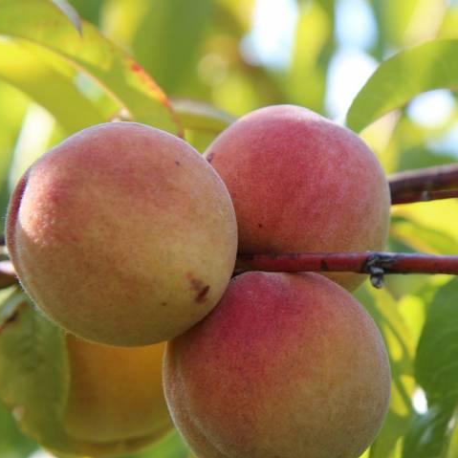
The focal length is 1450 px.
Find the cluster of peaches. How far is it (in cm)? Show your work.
Position in the image: (191, 300)
Endpoints: (59, 145), (369, 444)
Size in the image = √((369 − 59)² + (444 − 145)²) = 431 px
Physical size ≈ 12.3 cm
Depth = focal length × physical size ÷ size in the image = 1450 × 12.3 ÷ 431 = 41.4 cm
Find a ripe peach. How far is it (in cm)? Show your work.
Position in the image: (122, 235)
Endpoints: (13, 195), (231, 272)
Size in the image = √((231 − 13)² + (272 − 195)²) = 231 px
Physical size ≈ 6.5 cm
Depth = focal length × physical size ÷ size in the image = 1450 × 6.5 ÷ 231 = 40.8 cm
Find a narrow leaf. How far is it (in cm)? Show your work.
Position in the image: (28, 367)
Endpoints: (10, 294), (51, 446)
Size in the image = √((51 − 10)² + (446 − 294)²) = 157 px
Physical size ≈ 5.6 cm
Depth = focal length × physical size ÷ size in the image = 1450 × 5.6 ÷ 157 = 51.7 cm
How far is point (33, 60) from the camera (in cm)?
57.1
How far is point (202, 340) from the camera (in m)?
0.422
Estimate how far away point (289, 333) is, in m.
0.414
